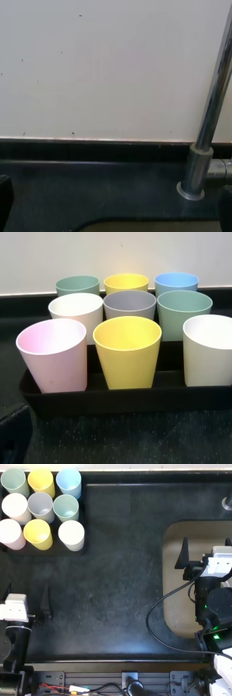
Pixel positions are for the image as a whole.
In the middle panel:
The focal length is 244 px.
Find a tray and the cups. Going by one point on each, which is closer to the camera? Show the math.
Tray: at (136, 396), depth ≈ 27.1 cm
Cups: at (127, 351), depth ≈ 23.8 cm
Comparison: 23.8 < 27.1
Closer: cups
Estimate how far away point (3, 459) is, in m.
0.081
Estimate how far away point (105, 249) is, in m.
0.450
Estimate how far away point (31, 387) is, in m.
0.284
